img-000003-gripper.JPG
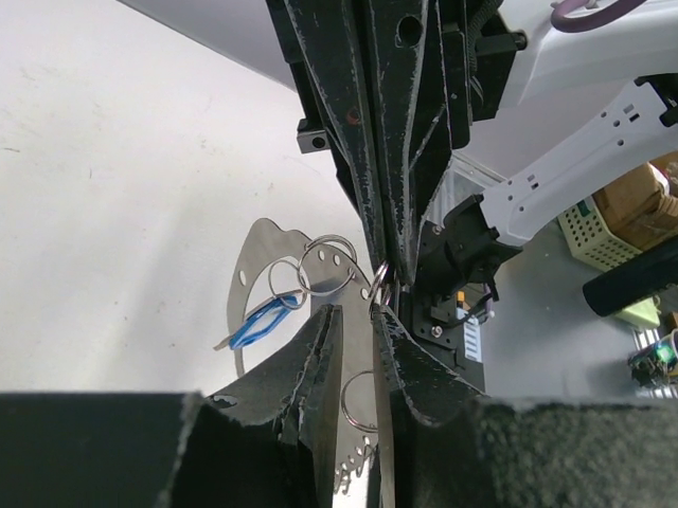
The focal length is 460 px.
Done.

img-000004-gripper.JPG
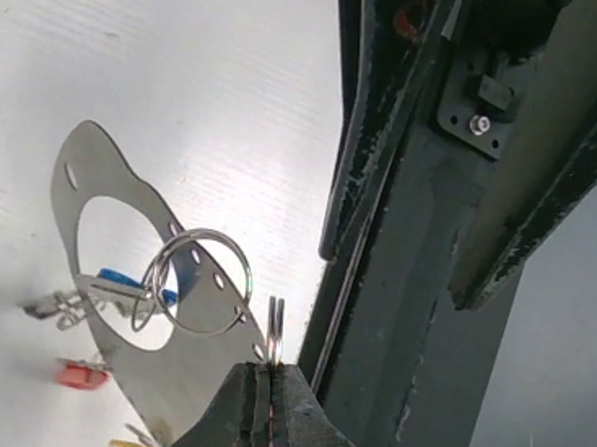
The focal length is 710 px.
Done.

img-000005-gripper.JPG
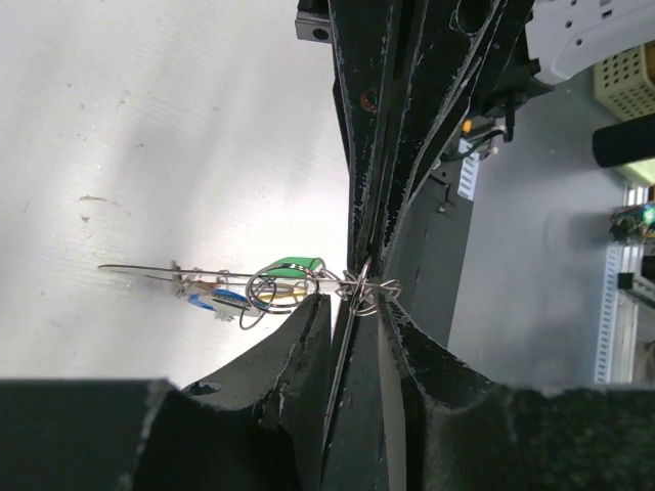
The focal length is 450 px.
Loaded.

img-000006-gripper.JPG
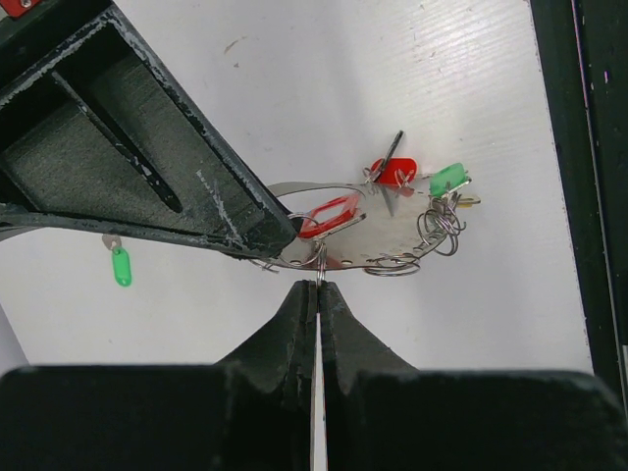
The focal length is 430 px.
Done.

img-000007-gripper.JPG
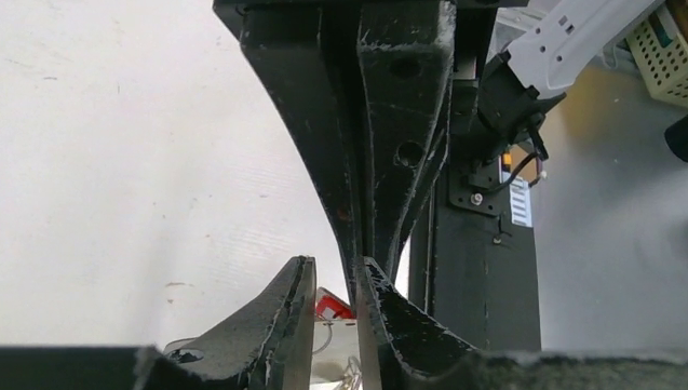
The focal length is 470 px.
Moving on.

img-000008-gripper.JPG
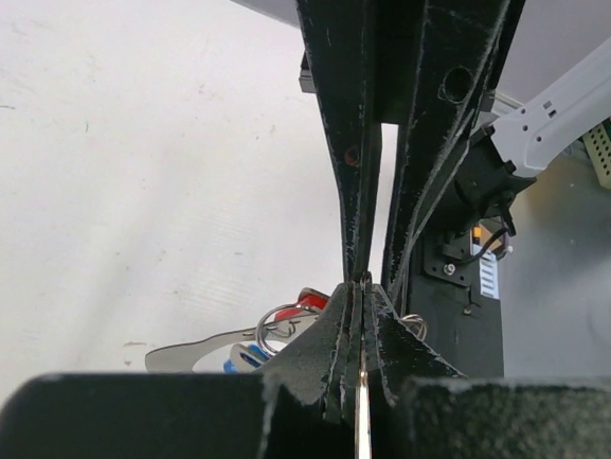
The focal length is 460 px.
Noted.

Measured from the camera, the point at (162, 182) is 490 millimeters away.
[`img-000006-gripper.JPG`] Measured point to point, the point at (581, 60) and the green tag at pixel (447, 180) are 121 millimeters apart.
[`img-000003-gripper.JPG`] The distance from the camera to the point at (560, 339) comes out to 707 millimeters.
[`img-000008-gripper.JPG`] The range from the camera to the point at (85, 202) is 456 millimeters.
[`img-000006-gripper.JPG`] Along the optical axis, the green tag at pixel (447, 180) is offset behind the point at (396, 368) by 267 millimeters.
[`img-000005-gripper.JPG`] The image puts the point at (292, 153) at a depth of 433 millimeters.
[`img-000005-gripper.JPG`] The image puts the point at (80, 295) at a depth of 337 millimeters.
